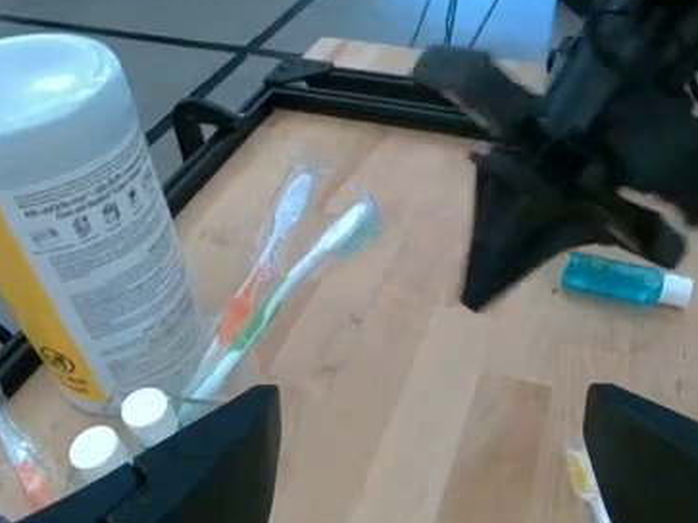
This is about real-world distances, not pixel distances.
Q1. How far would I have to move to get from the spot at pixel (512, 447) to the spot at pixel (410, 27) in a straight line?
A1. ~2.716 m.

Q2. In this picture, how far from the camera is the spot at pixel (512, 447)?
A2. ~0.374 m.

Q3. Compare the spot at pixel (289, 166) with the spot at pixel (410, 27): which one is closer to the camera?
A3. The spot at pixel (289, 166).

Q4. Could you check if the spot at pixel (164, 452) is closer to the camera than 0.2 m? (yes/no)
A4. Yes.

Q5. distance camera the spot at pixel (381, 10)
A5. ~2.992 m.

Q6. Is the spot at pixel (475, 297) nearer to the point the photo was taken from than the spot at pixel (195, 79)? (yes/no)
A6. Yes.

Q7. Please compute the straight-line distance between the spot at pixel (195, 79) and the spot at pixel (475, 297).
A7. ~2.522 m.

